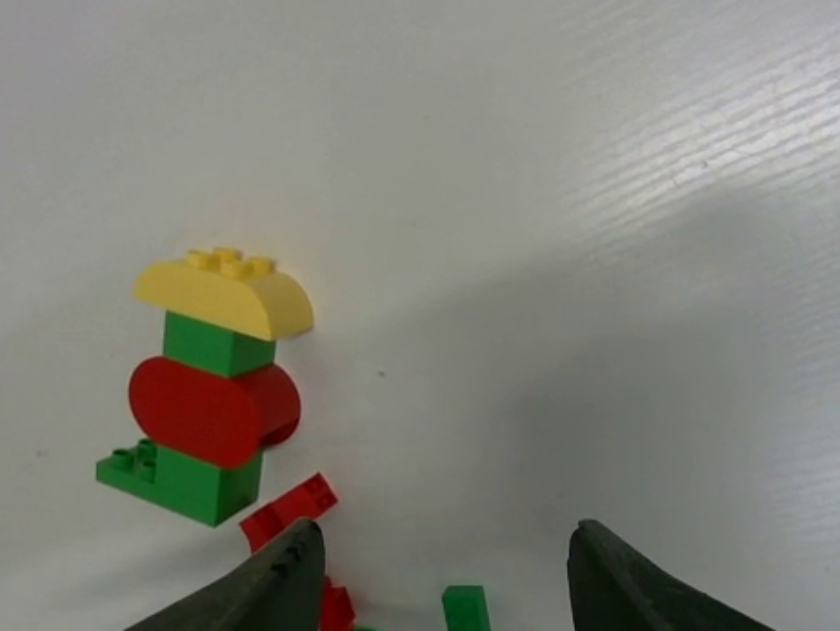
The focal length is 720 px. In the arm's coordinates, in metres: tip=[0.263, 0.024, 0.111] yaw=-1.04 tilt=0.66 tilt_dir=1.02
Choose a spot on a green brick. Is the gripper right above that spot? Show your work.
Green brick: at (197, 344)
Where the gripper would land: (566, 399)
Error right in the image ≈ -0.137 m
Error up in the image ≈ 0.020 m
Image right, in the arm's axes = (cos(yaw), sin(yaw)) = (cos(-1.04), sin(-1.04)) = (0.506, -0.862)
Image up, in the arm's axes = (-sin(yaw), cos(yaw)) = (0.862, 0.506)
Move = error right · image right + error up · image up = -0.137 · (0.506, -0.862) + 0.020 · (0.862, 0.506) = (-0.052, 0.128) m
New position = tip + move = (0.263, 0.024) + (-0.052, 0.128) = (0.211, 0.152) m
Distance to move = √((-0.052)² + 0.128²) = 0.138 m
Lined up (within 0.02 m)? 0.138 ≥ 0.02, so no
